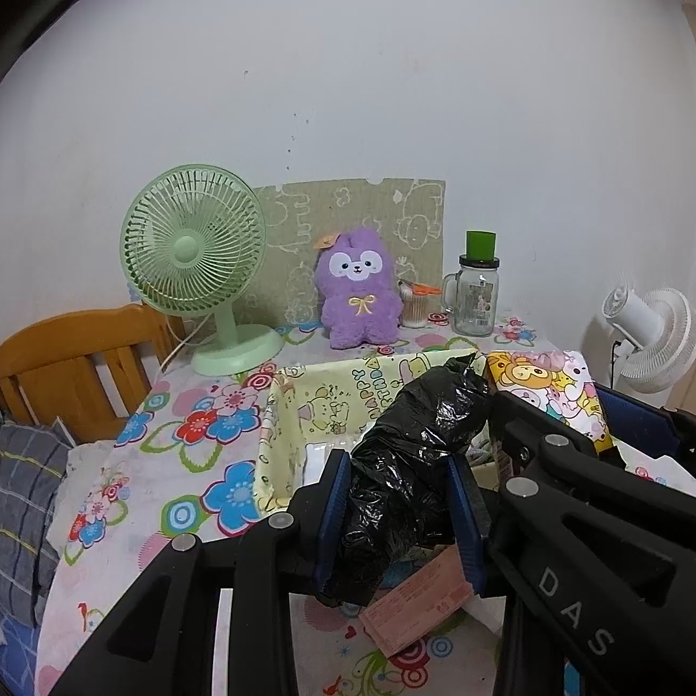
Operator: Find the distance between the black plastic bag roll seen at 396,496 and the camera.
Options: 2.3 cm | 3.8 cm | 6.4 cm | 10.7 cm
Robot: 10.7 cm
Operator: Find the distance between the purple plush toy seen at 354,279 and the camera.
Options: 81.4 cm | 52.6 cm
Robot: 52.6 cm
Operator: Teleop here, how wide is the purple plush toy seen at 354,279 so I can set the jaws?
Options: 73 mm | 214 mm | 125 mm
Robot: 125 mm
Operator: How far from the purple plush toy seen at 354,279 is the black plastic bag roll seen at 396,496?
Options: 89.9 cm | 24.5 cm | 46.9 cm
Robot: 46.9 cm
